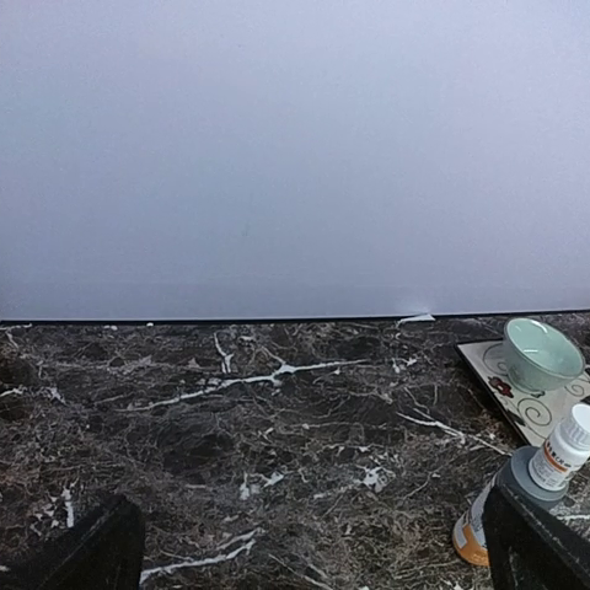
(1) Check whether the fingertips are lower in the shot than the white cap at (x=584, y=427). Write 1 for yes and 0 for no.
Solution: 1
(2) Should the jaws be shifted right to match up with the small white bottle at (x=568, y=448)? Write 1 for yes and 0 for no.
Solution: 1
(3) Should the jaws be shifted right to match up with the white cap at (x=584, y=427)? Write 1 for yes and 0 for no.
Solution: 1
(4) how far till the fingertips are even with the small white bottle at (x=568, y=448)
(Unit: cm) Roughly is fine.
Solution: 10 centimetres
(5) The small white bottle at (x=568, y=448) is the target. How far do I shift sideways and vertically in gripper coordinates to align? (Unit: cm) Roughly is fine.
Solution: right: 16 centimetres, down: 9 centimetres
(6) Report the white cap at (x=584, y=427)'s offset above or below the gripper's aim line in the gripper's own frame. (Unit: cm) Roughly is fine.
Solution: down: 7 centimetres
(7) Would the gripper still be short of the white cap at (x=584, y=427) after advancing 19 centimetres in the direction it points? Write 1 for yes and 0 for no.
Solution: 0
